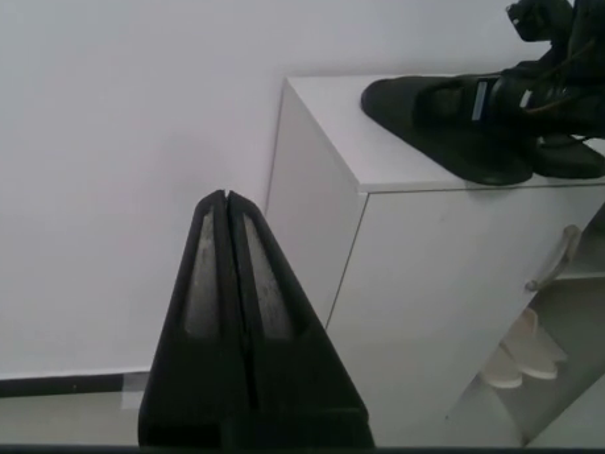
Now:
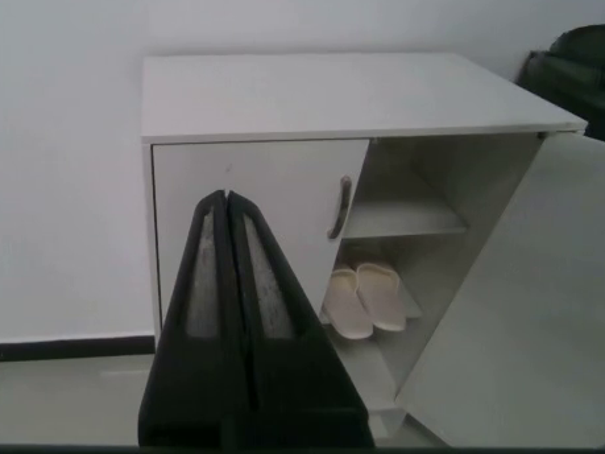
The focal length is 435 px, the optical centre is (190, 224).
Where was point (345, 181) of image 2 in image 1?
[571, 231]
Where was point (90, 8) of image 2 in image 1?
[232, 22]
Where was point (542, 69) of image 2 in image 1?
out of view
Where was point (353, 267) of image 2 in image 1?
hidden
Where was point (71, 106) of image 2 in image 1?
[194, 129]
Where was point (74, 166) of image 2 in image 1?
[186, 194]
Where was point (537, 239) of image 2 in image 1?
out of view
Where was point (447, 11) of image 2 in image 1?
out of view
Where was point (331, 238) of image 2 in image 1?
[530, 290]
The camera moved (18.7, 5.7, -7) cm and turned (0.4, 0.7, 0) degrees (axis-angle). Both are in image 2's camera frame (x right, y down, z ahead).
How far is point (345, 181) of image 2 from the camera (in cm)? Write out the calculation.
Match in image 1: (571, 231)
Lens distortion: small
With the camera's turn undone = (571, 231) rotated by (-0.4, -0.7, 0) degrees = (562, 234)
Shift in x = 562 − 345 = 217 px
Pixels from centre = 562 − 190 = 372 px
Depth = (focal length × move right − pixels from centre × move ahead) / shift = (435 × 18.7 − 372 × (-7)) / 217 = (8134.5 − (-2604)) / 217 = 10738.5 / 217 = 49.5 cm
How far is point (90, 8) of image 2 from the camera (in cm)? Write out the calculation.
Match in image 1: (232, 22)
Lens distortion: small
With the camera's turn undone = (232, 22) rotated by (-0.4, -0.7, 0) degrees = (227, 26)
Shift in x = 227 − 90 = 137 px
Pixels from centre = 227 − 190 = 37 px
Depth = (focal length × move right − pixels from centre × move ahead) / shift = (435 × 18.7 − 37 × (-7)) / 137 = (8134.5 − (-259)) / 137 = 8393.5 / 137 = 61.3 cm
